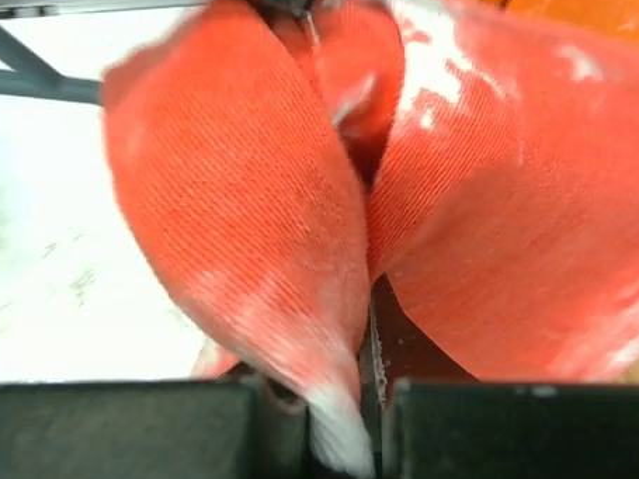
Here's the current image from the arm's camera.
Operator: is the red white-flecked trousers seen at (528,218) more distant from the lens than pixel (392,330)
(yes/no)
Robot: Yes.
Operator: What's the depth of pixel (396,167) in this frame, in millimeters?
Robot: 105 millimeters.
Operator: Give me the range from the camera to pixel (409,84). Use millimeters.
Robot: 104 millimeters.
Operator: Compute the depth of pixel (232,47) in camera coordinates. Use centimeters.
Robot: 8.6 centimeters.
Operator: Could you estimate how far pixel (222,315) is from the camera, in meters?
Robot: 0.073 meters.
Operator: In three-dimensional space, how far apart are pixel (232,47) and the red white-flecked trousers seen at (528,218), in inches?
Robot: 3.1 inches.
